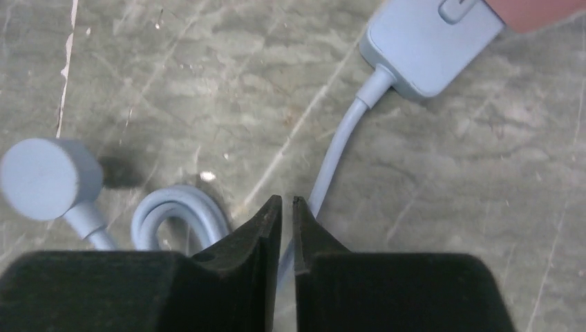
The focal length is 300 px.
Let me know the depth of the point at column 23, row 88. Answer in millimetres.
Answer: 159
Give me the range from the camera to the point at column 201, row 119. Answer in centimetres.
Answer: 16.1
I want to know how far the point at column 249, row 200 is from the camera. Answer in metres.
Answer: 0.167
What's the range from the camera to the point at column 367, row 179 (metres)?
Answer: 0.165
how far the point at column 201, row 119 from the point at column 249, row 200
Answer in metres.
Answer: 0.051
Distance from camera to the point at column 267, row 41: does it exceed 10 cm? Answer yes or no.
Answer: yes
